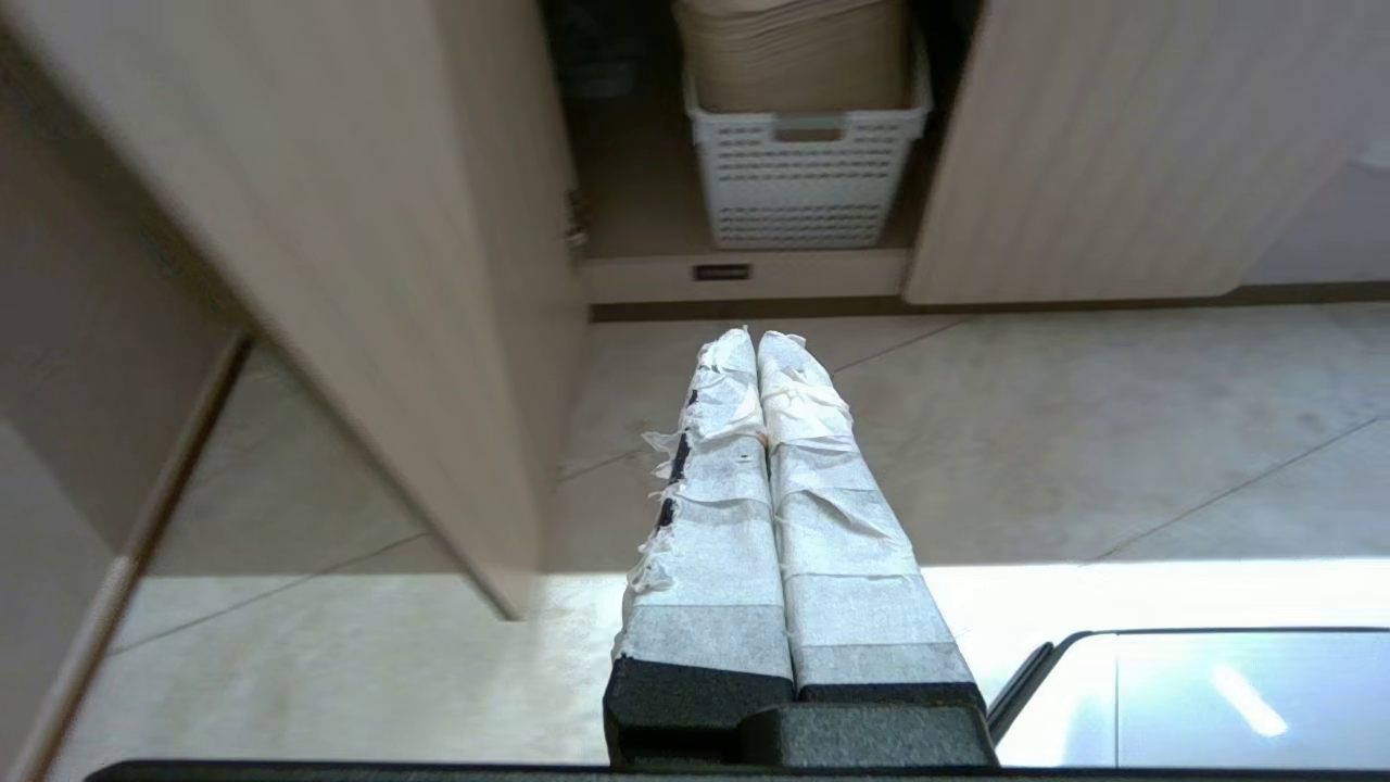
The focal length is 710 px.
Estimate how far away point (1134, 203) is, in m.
0.751
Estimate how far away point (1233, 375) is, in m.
0.857
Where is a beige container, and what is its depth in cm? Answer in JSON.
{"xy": [784, 55], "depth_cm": 71.7}
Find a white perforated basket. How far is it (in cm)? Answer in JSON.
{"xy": [798, 193], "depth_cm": 83.3}
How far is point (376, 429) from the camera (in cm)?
40.1
